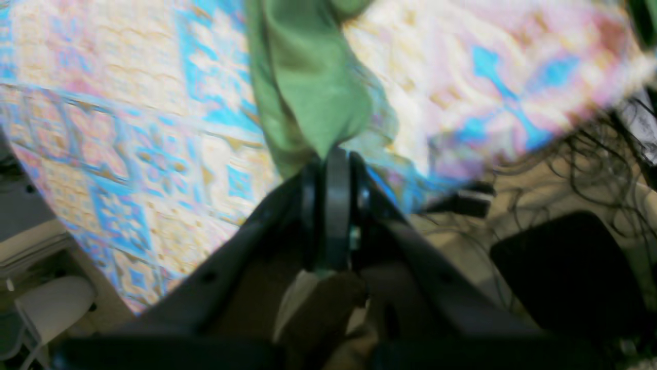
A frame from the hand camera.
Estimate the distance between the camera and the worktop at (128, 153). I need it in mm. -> roughly 280mm
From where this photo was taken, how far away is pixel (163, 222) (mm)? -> roughly 298mm
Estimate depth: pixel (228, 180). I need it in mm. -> roughly 236mm
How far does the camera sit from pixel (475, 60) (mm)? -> roughly 139mm
